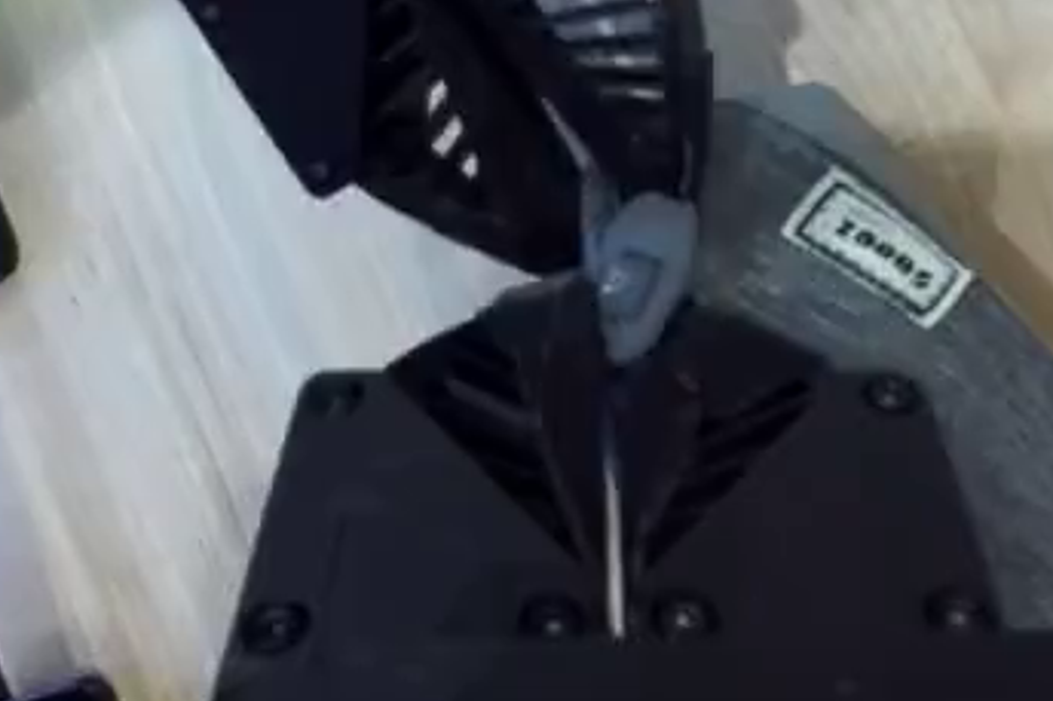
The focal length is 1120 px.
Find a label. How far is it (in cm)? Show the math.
Position in the image: (880, 246)
Endpoints: (804, 196), (960, 300)
Size in pixels = √((960 - 804)² + (300 - 196)²) = 187 px
True size ≈ 3.8 cm
Distance = focal length · true size / size in pixels = 1120 · 3.8 / 187 = 22.8 cm
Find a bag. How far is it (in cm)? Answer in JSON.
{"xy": [1051, 430], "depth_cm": 21.7}
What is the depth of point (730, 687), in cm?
10.8
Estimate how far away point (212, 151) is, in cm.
33.2
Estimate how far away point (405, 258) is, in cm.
31.5
